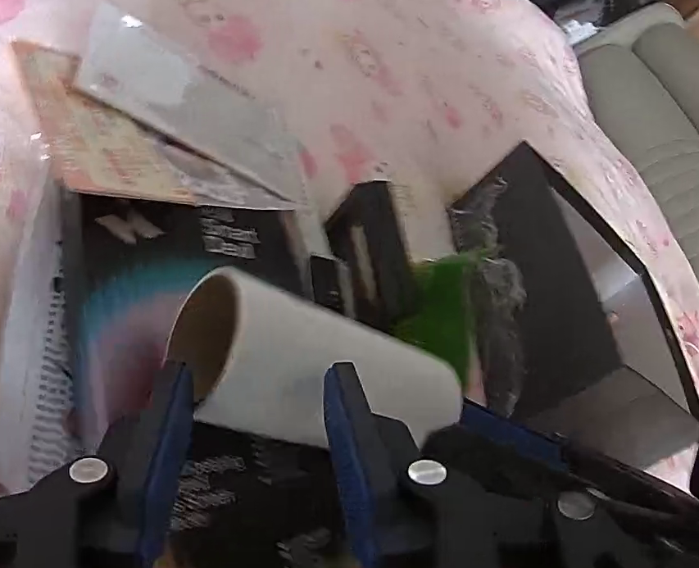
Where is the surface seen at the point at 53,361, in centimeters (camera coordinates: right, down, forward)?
(-9.1, 2.6, 13.6)

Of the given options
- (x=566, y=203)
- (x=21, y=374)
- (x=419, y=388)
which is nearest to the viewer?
(x=21, y=374)

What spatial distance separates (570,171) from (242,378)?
811 millimetres

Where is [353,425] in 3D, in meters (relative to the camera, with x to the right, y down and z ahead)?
(0.001, 0.028, 0.098)

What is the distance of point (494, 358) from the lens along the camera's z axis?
36.4cm

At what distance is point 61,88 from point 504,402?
0.329m

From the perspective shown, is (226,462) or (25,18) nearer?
(226,462)

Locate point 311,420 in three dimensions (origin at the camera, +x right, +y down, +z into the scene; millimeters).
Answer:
(-10, 39, 139)

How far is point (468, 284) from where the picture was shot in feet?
0.803

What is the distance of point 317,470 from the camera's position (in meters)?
0.174

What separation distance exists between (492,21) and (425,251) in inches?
37.55

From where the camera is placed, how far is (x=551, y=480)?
0.392ft

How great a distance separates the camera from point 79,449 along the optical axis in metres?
0.128

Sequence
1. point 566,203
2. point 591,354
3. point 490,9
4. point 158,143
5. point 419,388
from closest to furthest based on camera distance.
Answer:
point 419,388 → point 158,143 → point 591,354 → point 566,203 → point 490,9

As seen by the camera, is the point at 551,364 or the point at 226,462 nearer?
the point at 226,462

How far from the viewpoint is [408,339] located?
26.2 centimetres

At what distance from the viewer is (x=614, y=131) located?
3.786 ft

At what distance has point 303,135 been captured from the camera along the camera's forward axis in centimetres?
32.3

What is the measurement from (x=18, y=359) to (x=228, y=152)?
14.9 cm

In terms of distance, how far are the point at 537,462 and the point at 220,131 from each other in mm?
209

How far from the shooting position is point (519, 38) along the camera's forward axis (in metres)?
1.075

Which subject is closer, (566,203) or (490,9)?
(566,203)

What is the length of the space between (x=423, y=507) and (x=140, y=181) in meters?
0.139
